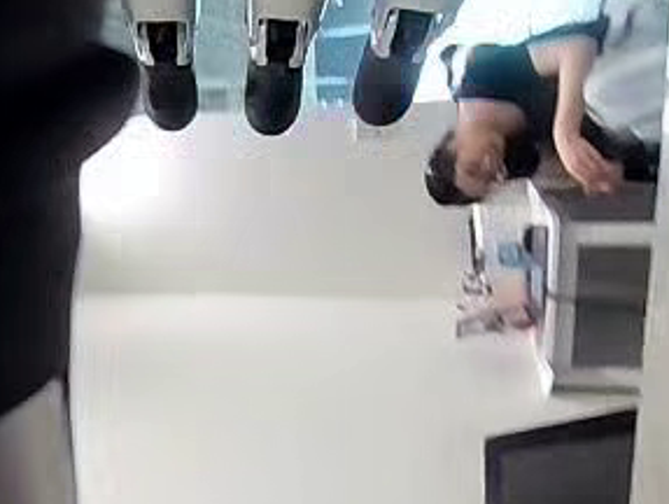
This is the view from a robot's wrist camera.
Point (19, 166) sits 0.054 m from the camera.
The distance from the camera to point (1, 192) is 0.054 m.
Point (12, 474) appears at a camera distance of 0.064 m.
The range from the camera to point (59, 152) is 0.057 m.
